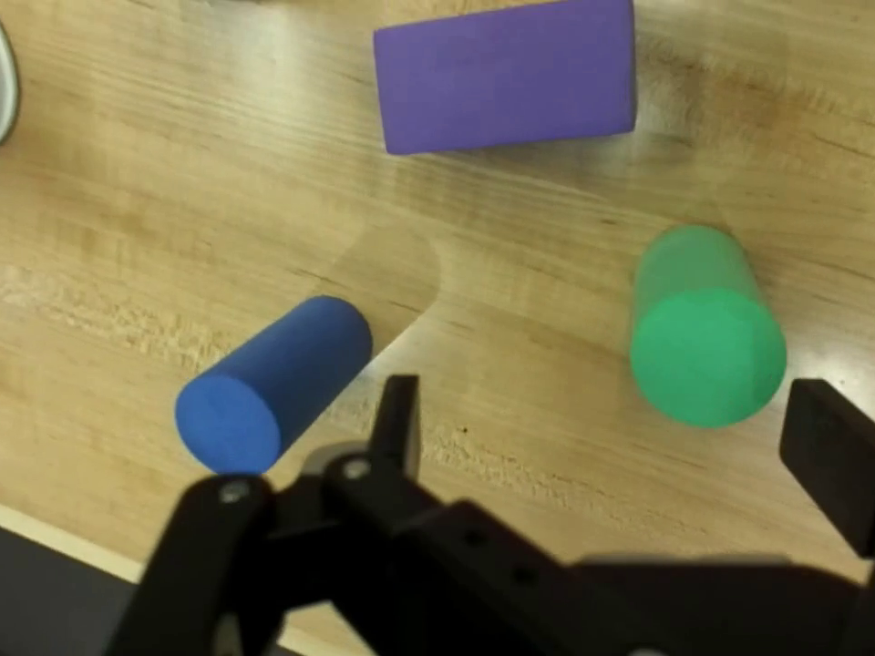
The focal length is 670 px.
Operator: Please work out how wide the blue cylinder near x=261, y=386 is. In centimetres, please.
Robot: Around 3.6 centimetres
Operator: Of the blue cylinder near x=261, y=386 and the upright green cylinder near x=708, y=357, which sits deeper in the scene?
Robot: The blue cylinder
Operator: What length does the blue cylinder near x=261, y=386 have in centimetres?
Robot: Around 8.5 centimetres
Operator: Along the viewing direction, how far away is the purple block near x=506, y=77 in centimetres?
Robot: Around 19.3 centimetres
